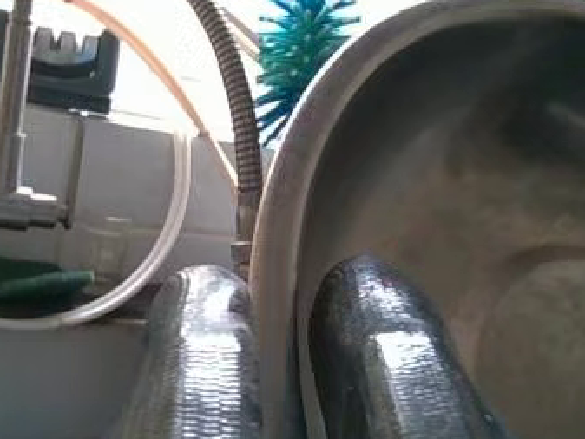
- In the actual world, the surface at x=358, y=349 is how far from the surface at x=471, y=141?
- Approximately 10.4cm.
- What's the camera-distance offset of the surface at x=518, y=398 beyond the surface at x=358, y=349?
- By about 8.0cm.
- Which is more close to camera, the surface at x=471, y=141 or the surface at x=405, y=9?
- The surface at x=405, y=9 is closer.
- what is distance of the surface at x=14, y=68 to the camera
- Approximately 42.2cm.
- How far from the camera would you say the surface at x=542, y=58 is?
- The surface at x=542, y=58 sits about 16.8cm away.
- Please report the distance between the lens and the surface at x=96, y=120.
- Close to 47.2cm.
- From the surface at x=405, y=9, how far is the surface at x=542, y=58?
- Straight line: 4.7cm.
